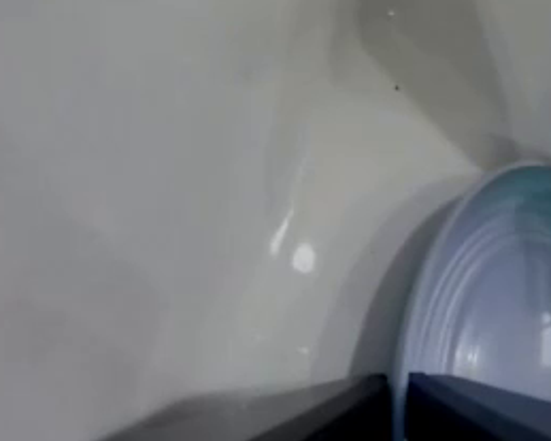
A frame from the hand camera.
Input: Which of these is closer to the viewer: the spot at column 109, row 254 or the spot at column 388, row 231?
Output: the spot at column 109, row 254
Input: Has the spot at column 507, row 316 got more than 20 centimetres of space between it and the camera? (Y/N)
Output: N
Input: Does the spot at column 237, row 407 appear deeper in the image than the blue plate near column 539, row 318? (Y/N)
Output: N
